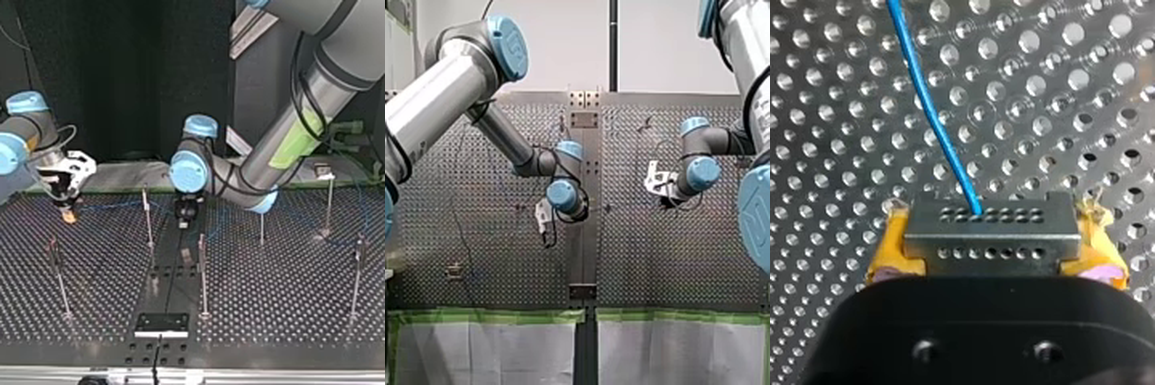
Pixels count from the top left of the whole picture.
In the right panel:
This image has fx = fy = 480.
Question: Find the distance between the grey connector at column 990, row 239 and the camera. Report lengths in millimetres.
Answer: Around 116 millimetres

Question: Of the spot at pixel column 1080, row 303 and the spot at pixel column 889, row 172, which lies nearer to the camera?
Answer: The spot at pixel column 1080, row 303

Question: In this picture, how far from the camera is the spot at pixel column 1128, row 238 (millimetres)?
Answer: Around 243 millimetres

Question: How far into the scene is the spot at pixel column 884, row 172, counting from the camera (millimetres)?
Answer: Around 277 millimetres

Question: Can you tell how far the spot at pixel column 1101, row 123 is from the camera (millimetres)?
Answer: Around 222 millimetres

Question: What distance is the spot at pixel column 1075, row 195 from the camera at (millimetres)?
Answer: Around 243 millimetres

Question: How distant is the grey connector at column 990, row 239 from the spot at pixel column 1128, row 238 (millimetres)?
Answer: Around 150 millimetres

